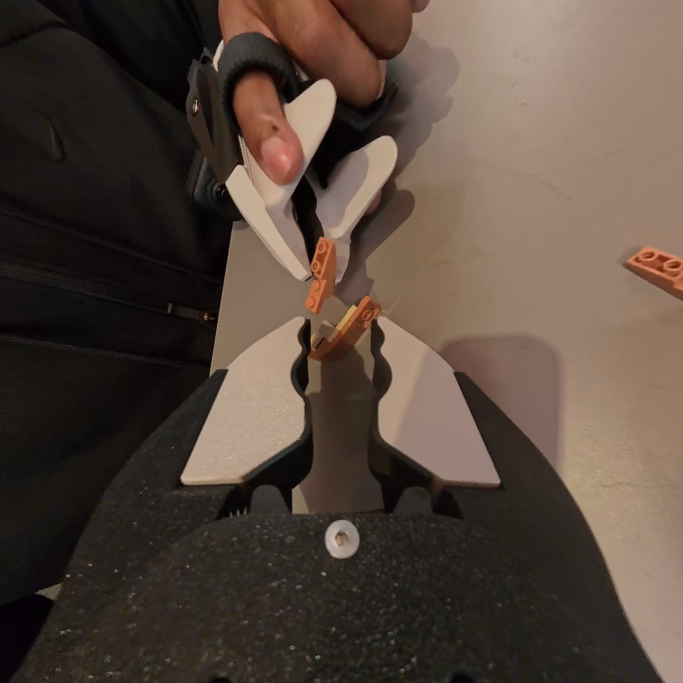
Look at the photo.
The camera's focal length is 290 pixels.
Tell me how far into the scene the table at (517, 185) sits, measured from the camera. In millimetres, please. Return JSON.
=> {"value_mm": 142}
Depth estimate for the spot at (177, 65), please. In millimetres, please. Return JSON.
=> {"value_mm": 266}
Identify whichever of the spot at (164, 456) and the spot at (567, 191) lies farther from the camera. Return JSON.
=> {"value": "spot at (567, 191)"}
